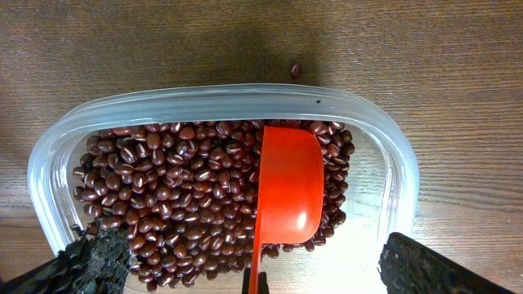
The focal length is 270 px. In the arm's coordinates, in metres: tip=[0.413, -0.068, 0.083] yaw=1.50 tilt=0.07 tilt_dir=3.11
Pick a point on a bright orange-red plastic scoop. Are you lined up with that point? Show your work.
Bright orange-red plastic scoop: at (291, 163)
Spot straight below the gripper: (259, 213)
Offset right in the image ≈ 0.014 m
Offset up in the image ≈ 0.019 m
Image right, in the arm's axes = (cos(yaw), sin(yaw)) = (cos(1.50), sin(1.50)) = (0.071, 0.997)
Image up, in the arm's axes = (-sin(yaw), cos(yaw)) = (-0.997, 0.071)
Move = offset right × image right + offset up × image up = 0.014 × (0.071, 0.997) + 0.019 × (-0.997, 0.071) = (-0.018, 0.015) m
New position = tip + move = (0.413, -0.068) + (-0.018, 0.015) = (0.395, -0.053) m
Distance to move = √((-0.018)² + 0.015²) = 0.023 m
Lined up (within 0.02 m)? 0.023 ≥ 0.02, so no
